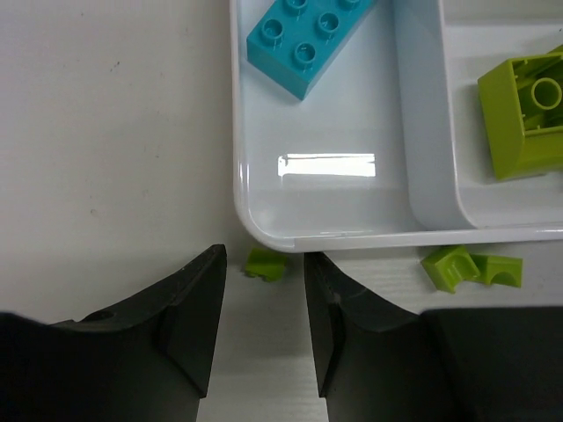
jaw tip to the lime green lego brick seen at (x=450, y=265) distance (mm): 79
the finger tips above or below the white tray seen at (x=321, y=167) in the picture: below
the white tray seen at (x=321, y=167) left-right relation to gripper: right
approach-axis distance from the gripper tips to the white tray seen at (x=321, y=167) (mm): 33
